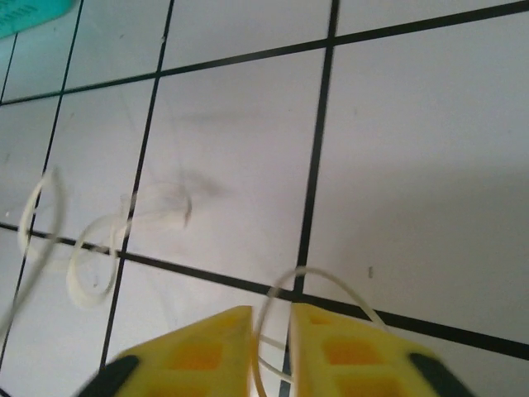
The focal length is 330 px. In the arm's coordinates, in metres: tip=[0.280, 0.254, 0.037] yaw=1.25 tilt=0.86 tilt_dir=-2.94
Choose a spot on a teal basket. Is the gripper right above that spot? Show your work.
Teal basket: pixel (19, 14)
Going straight down, the gripper lands at: (308, 315)
Offset right in the image ≈ -0.210 m
Offset up in the image ≈ 0.210 m
Image right, in the arm's axes = (cos(yaw), sin(yaw)) = (cos(1.25), sin(1.25)) = (0.315, 0.949)
Image up, in the arm's axes = (-sin(yaw), cos(yaw)) = (-0.949, 0.315)
Move = offset right × image right + offset up × image up = -0.210 × (0.315, 0.949) + 0.210 × (-0.949, 0.315) = (-0.265, -0.133) m
New position = tip + move = (0.280, 0.254) + (-0.265, -0.133) = (0.015, 0.121) m
Distance to move = √((-0.265)² + (-0.133)²) = 0.297 m
Lined up (within 0.02 m)? 0.297 ≥ 0.02, so no
